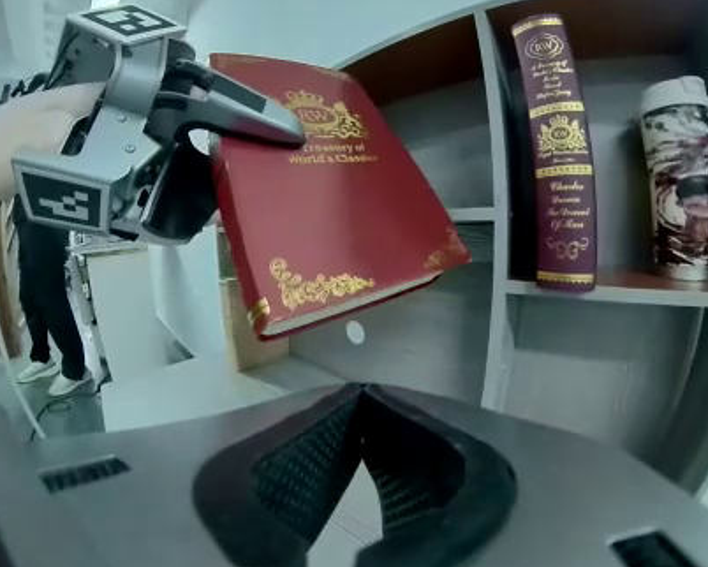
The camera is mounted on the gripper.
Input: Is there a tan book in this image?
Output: No
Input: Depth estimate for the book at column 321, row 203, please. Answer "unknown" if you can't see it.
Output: It's about 6.7 inches away.
